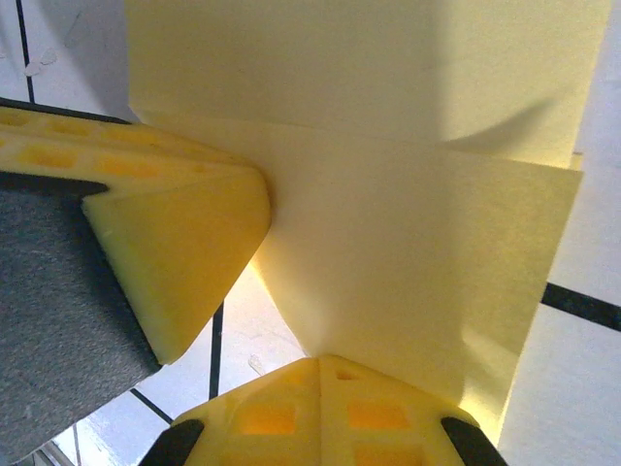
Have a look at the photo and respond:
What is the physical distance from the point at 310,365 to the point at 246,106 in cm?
6.0

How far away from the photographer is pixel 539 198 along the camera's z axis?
6.0cm

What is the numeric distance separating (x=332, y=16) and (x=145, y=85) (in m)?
0.059

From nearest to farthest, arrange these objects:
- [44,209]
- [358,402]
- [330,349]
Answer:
[44,209]
[358,402]
[330,349]

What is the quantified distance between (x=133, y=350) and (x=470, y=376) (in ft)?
0.204

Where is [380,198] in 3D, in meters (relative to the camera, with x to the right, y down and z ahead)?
(0.014, -0.008, 0.075)

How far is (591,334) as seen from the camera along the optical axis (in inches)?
2.40

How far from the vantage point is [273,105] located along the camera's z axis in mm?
83

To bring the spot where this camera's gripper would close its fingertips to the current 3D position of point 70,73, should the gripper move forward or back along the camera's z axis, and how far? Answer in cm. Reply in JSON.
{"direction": "forward", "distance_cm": 3.0}

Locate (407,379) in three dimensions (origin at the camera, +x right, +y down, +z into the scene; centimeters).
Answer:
(2.1, 3.0, 8.1)

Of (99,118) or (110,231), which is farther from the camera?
(99,118)

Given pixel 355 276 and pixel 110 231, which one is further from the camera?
pixel 355 276

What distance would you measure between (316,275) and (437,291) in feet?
0.088

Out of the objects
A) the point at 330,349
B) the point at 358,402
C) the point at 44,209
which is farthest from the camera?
the point at 330,349

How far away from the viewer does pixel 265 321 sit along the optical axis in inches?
4.00

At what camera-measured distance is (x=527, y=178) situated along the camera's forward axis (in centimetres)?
6.0

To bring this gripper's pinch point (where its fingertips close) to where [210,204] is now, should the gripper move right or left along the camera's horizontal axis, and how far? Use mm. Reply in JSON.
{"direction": "left", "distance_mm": 20}

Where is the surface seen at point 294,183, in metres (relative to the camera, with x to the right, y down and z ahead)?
(-0.003, -0.012, 0.084)

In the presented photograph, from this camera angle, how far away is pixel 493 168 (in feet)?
0.206

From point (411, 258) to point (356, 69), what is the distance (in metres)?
0.037

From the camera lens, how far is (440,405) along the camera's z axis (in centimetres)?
6.6

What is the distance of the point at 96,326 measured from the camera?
0.061 m

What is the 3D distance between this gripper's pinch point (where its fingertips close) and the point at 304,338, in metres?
0.010

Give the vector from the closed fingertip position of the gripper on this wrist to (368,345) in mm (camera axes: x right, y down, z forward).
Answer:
(11, -11, -9)

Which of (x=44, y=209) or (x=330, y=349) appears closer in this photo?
(x=44, y=209)

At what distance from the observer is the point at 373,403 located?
70 millimetres

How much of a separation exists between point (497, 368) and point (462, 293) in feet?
0.050
